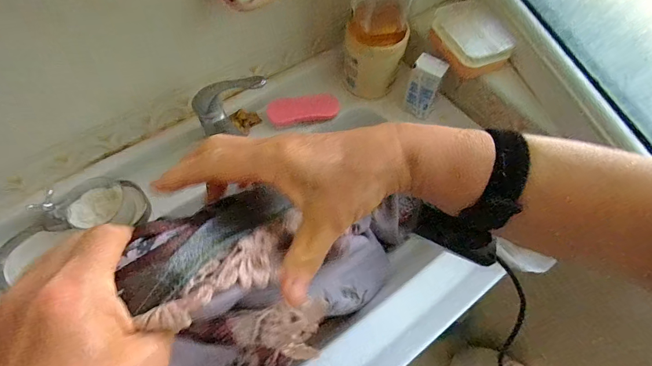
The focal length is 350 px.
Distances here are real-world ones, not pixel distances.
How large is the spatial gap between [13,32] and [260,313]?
480mm

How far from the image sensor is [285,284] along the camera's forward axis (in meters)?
0.202

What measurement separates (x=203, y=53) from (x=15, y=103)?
0.278m

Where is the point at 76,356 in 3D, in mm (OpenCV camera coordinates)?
(-102, 71, 142)

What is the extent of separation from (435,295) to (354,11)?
466 millimetres

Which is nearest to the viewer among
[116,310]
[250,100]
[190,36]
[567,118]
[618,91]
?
[116,310]

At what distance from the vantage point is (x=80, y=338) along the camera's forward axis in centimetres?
14.5

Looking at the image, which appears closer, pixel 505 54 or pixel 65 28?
pixel 65 28

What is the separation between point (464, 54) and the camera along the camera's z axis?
0.550m

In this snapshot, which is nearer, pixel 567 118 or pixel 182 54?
pixel 567 118

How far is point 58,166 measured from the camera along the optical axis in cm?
53.4

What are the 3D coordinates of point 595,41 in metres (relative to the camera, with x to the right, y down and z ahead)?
(0.364, -0.190, 0.467)

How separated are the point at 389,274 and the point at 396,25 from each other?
1.333ft

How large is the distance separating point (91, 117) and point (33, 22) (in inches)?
5.49

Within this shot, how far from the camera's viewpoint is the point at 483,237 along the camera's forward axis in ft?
0.844

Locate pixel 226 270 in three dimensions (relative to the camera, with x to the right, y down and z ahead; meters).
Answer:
(-0.055, 0.048, 0.191)

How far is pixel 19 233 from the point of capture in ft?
1.731

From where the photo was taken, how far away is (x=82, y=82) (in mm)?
512

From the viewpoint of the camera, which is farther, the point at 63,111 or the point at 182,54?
the point at 182,54

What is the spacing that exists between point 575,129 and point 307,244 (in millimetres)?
472

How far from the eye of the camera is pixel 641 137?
0.434m

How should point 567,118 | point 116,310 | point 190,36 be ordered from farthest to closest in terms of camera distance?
point 190,36
point 567,118
point 116,310

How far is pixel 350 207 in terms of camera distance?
0.685 feet
